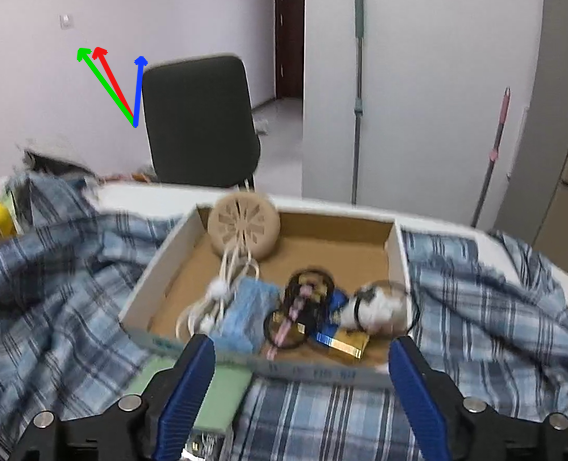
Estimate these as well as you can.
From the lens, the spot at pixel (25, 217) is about 0.32 meters away.
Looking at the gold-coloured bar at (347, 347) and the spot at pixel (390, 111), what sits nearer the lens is the gold-coloured bar at (347, 347).
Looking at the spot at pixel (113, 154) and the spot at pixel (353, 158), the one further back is the spot at pixel (113, 154).
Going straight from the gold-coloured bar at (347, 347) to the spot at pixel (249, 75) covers 3.62 meters.
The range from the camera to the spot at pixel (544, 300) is 0.24 meters.
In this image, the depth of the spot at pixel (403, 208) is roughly 1.43 meters.
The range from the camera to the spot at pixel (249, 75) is 3.31 meters.
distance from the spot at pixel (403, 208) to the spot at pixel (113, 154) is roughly 1.81 meters
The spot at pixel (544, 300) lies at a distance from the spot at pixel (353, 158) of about 1.22 meters.
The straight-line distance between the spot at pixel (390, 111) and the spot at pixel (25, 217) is 1.27 meters.
